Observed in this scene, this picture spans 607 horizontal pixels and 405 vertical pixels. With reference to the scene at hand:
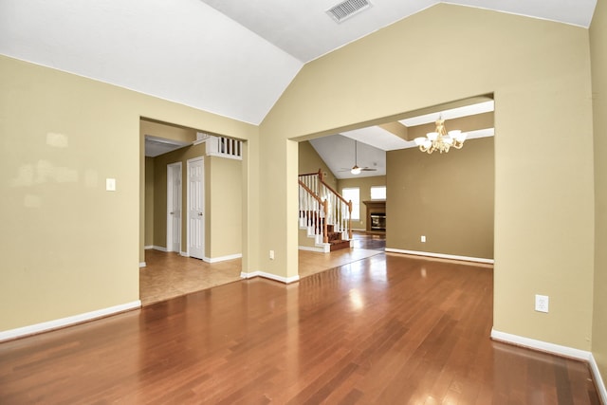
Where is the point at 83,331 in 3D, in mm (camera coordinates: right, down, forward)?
(-2061, 1211, 2480)

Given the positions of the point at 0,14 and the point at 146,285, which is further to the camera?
the point at 146,285

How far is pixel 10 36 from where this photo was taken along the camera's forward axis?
221 centimetres

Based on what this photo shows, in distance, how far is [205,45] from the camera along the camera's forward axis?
295 centimetres

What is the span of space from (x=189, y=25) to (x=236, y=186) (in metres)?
3.57

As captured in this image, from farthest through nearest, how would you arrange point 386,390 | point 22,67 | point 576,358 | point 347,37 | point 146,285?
point 146,285
point 347,37
point 22,67
point 576,358
point 386,390

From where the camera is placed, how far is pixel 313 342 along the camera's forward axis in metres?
2.24

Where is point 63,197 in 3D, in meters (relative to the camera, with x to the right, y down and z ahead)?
(-2.35, -0.05, 2.58)

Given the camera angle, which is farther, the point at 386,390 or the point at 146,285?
the point at 146,285

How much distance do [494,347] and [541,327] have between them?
0.39m

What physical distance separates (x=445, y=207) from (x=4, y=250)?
668 centimetres

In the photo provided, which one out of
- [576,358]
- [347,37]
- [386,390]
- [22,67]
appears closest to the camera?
[386,390]

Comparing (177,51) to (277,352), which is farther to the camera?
(177,51)

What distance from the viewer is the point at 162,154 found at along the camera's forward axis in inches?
276

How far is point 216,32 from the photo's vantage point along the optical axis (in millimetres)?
2891

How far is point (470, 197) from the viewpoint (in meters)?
5.48

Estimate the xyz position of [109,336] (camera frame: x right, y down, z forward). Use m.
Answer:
(-1.75, 1.21, 2.39)

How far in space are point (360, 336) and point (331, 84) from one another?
116 inches

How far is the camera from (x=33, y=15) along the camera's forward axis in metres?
2.16

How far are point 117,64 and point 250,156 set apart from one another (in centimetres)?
203

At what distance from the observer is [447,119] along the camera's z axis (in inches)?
213

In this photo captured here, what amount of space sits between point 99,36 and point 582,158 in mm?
4188

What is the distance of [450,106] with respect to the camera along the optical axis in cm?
266
